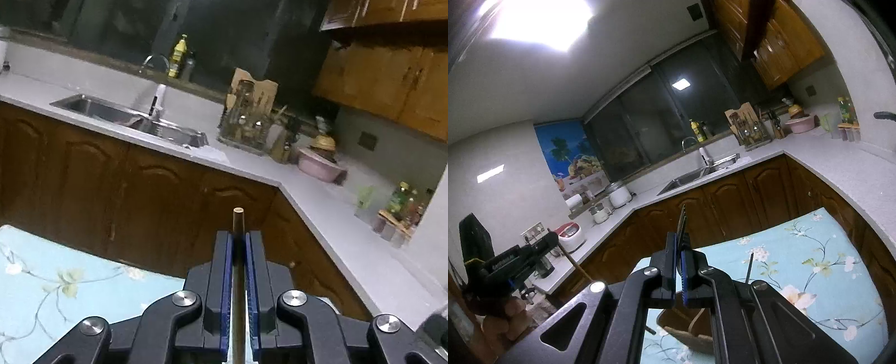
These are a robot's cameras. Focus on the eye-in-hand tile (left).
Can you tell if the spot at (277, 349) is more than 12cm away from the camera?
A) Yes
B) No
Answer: B
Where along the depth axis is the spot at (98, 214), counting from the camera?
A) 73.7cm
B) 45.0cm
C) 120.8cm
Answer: C
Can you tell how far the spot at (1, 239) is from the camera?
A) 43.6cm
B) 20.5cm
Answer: A
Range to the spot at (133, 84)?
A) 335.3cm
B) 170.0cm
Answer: B
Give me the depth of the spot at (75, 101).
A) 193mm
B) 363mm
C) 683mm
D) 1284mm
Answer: D
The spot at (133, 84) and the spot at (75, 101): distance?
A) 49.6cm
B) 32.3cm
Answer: A
